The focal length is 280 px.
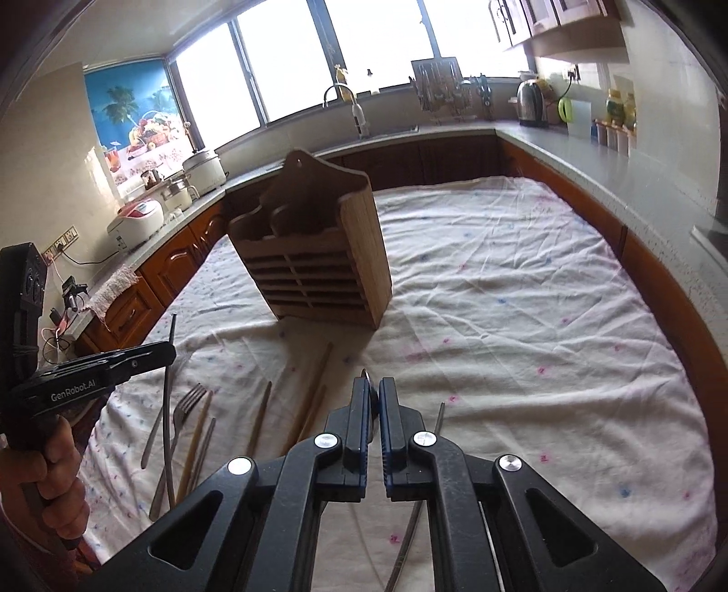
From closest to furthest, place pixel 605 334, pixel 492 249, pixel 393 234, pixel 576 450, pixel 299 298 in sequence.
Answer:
pixel 576 450 < pixel 605 334 < pixel 299 298 < pixel 492 249 < pixel 393 234

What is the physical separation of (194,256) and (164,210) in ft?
1.544

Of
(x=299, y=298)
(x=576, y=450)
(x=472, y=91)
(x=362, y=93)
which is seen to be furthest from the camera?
(x=362, y=93)

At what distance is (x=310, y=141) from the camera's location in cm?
160.4

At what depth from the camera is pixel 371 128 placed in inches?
56.91

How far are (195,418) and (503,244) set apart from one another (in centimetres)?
44.3

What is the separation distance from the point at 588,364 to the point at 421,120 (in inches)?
67.00

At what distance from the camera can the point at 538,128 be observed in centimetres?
83.9

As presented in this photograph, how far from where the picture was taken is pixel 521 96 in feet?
2.769

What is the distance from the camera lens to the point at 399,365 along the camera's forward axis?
250 mm

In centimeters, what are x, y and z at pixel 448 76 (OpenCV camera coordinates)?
(41.9, -125.6, 105.5)

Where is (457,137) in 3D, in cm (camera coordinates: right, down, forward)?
(37.0, -74.4, 98.6)

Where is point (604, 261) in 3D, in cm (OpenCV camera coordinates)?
(30.8, -6.7, 26.7)

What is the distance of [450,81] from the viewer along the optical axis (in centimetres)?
106.9

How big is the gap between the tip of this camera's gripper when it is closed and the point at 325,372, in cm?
14.4

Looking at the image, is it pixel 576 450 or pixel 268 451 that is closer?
pixel 576 450

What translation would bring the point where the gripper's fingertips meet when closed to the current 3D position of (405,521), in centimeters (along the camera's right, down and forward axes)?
(2.2, 10.2, 1.8)

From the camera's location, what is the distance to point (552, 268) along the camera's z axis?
11.27 inches

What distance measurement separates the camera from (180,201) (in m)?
1.266

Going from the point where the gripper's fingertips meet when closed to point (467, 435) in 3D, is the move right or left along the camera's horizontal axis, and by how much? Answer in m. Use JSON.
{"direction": "right", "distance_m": 0.071}

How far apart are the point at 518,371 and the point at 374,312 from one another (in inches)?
5.90

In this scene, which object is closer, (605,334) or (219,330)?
(605,334)

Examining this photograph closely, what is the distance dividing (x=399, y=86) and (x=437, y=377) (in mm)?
1815

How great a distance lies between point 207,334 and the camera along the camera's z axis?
0.359 metres

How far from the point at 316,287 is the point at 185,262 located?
45.96 inches

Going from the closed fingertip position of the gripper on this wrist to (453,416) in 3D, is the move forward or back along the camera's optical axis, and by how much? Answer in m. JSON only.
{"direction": "forward", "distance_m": 0.069}
